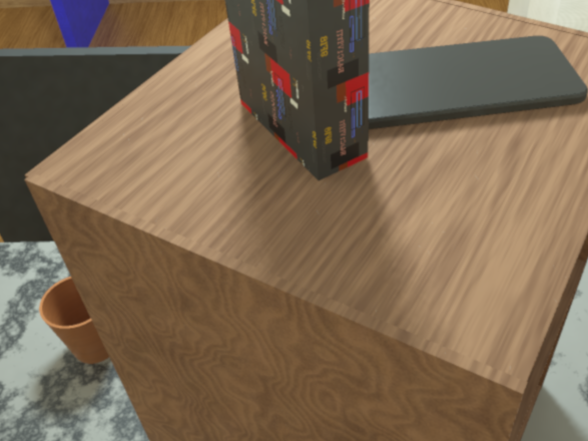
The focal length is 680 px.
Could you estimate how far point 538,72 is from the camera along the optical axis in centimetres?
43.9

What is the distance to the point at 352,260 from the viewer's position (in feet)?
1.141

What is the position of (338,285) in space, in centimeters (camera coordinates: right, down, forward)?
(2.2, 3.2, 33.7)

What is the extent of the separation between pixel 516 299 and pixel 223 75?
256mm

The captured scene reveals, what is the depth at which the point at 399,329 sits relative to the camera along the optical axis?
1.034ft

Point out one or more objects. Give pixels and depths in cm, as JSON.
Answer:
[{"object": "phone", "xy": [470, 81], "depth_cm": 43.7}]

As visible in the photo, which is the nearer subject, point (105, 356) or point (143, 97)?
point (143, 97)

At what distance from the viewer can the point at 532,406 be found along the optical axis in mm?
755

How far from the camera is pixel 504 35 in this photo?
48.9 centimetres

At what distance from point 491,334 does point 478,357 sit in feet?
0.048

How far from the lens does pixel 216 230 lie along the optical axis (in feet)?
1.214

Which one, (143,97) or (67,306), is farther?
(67,306)

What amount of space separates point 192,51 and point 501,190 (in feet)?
0.810

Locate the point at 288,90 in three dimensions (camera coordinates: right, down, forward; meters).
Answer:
(-0.002, -0.070, 0.373)

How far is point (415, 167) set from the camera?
394mm

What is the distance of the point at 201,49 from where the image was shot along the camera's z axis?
49.9cm

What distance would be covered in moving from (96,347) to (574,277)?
1.786ft
